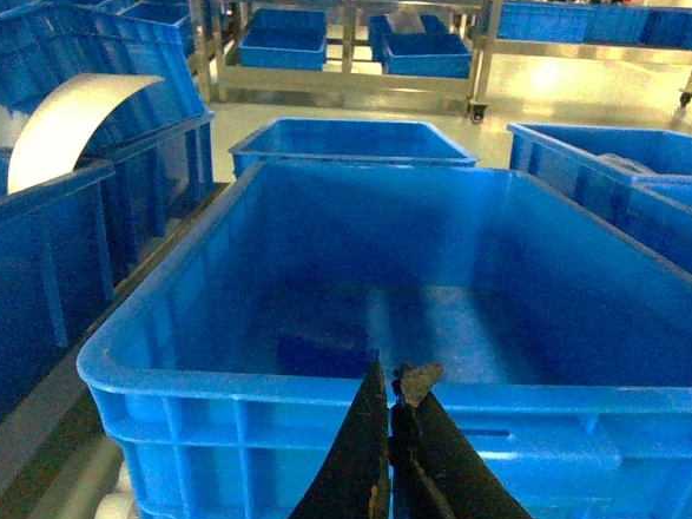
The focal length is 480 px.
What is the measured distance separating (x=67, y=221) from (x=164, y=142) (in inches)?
12.71

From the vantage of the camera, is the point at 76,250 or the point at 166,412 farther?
the point at 76,250

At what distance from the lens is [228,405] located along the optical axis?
17.9 cm

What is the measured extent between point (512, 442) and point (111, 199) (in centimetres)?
54.0

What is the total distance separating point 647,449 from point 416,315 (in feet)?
1.241

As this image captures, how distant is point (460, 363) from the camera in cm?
47.8

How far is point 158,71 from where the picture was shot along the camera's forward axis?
2.538 ft

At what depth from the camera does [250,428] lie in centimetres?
18.4

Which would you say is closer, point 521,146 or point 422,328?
point 422,328

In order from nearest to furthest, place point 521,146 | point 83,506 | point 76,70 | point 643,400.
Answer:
point 643,400
point 83,506
point 76,70
point 521,146

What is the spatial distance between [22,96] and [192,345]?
0.465 m

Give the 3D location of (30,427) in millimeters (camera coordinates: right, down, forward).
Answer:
(-235, 125, 353)

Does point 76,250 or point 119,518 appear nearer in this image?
point 119,518

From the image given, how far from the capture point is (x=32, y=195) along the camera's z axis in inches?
15.72

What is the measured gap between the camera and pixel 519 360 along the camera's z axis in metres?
0.480

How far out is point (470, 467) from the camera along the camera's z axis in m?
0.070

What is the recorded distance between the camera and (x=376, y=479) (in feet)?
0.218

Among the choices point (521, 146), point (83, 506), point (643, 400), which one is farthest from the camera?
point (521, 146)

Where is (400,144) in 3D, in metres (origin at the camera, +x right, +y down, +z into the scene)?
(0.111, -0.234, 0.973)

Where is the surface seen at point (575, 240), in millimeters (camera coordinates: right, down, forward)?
(201, -17, 413)

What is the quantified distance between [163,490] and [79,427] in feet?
0.760

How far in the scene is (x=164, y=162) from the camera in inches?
29.82

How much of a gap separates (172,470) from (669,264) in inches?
12.36
